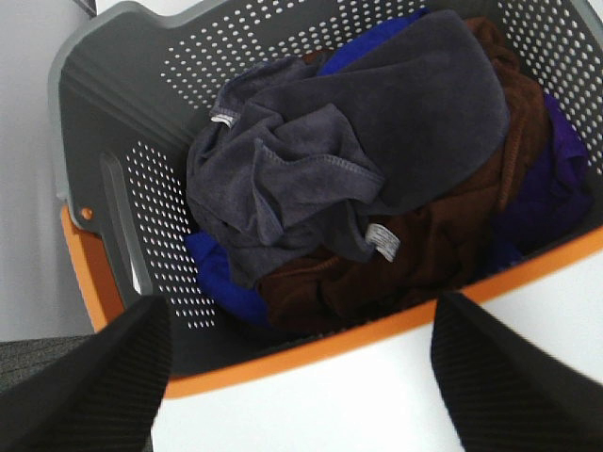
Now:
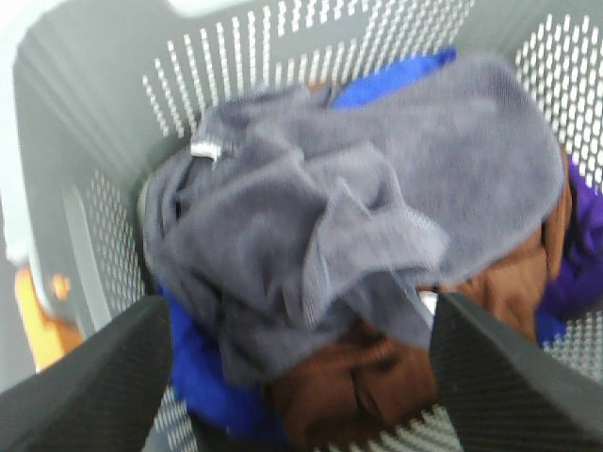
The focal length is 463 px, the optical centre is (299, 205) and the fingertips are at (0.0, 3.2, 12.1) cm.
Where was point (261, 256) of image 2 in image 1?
[245, 197]
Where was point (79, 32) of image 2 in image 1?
[102, 52]
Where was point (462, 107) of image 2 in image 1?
[418, 63]
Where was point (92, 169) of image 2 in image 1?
[135, 141]
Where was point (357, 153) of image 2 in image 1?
[321, 114]
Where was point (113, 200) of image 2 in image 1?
[158, 160]
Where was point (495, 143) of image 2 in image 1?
[445, 92]
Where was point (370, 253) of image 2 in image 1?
[311, 192]
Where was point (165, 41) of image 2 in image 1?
[166, 47]
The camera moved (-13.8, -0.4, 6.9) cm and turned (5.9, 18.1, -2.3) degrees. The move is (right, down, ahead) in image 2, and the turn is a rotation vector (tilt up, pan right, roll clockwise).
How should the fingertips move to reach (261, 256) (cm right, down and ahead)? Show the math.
Match in image 1: (245, 197)
Lens distortion: small
Without the rotation = (245, 197) rotated by (-5.9, -18.1, 2.3) degrees = (84, 241)
Parallax in x = 84 - 261 = -177 px
Pixels from centre = 84 - 299 = -215 px
Depth = (focal length * move right - pixels from centre * move ahead) / parallax = (463 * (-13.8) - (-215) * 6.9) / (-177) = (-6389.4 - (-1483.5)) / (-177) = -4905.9 / (-177) = 27.7 cm
Right of the camera = (x - centre x) * depth / focal length = (261 - 299) * 27.7 / 463 = -2.3 cm
Down from the camera = (y - centre y) * depth / focal length = (256 - 205) * 27.7 / 463 = 3.1 cm
From the fingertips = (right, down, depth) - fingertips = (-2.3, 3.1, 27.7) - (0.0, 3.2, 12.1) = (-2.3, -0.1, 15.6) cm
If I closed now, would that point be between the fingertips? no
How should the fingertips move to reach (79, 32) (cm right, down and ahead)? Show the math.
Match in image 1: (102, 52)
Lens distortion: small
Without the rotation = (102, 52) rotated by (-5.9, -18.1, 2.3) degrees = (-87, 65)
Parallax in x = -87 - 79 = -166 px
Pixels from centre = -87 - 299 = -386 px
Depth = (focal length * move right - pixels from centre * move ahead) / parallax = (463 * (-13.8) - (-386) * 6.9) / (-166) = (-6389.4 - (-2663.4)) / (-166) = -3726 / (-166) = 22.4 cm
Right of the camera = (x - centre x) * depth / focal length = (79 - 299) * 22.4 / 463 = -10.6 cm
Down from the camera = (y - centre y) * depth / focal length = (32 - 205) * 22.4 / 463 = -8.4 cm
From the fingertips = (right, down, depth) - fingertips = (-10.6, -8.4, 22.4) - (0.0, 3.2, 12.1) = (-10.6, -11.6, 10.3) cm
If I closed now, would that point be between the fingertips? no
